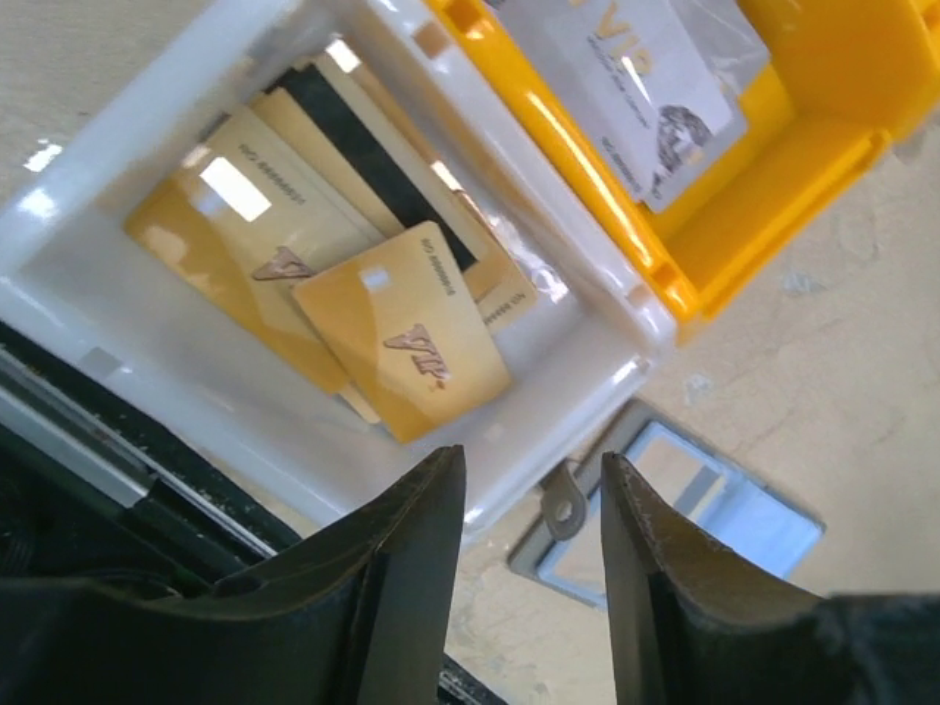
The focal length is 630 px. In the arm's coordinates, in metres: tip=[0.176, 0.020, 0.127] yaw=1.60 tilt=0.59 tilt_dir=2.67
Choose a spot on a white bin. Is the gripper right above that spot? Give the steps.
White bin: at (50, 268)
Spot straight below the gripper: (456, 333)
Gap right in the picture ≈ -0.106 m
Gap up in the picture ≈ 0.041 m
Picture right, in the arm's axes = (cos(yaw), sin(yaw)) = (cos(1.60), sin(1.60)) = (-0.029, 1.000)
Picture up, in the arm's axes = (-sin(yaw), cos(yaw)) = (-1.000, -0.029)
Move = gap right * picture right + gap up * picture up = -0.106 * (-0.029, 1.000) + 0.041 * (-1.000, -0.029) = (-0.038, -0.107) m
Goal = tip + move = (0.176, 0.020) + (-0.038, -0.107) = (0.138, -0.087) m
Length of the move = sqrt((-0.038)^2 + (-0.107)^2) = 0.114 m
Lined up (within 0.02 m)? 0.114 >= 0.02, so no
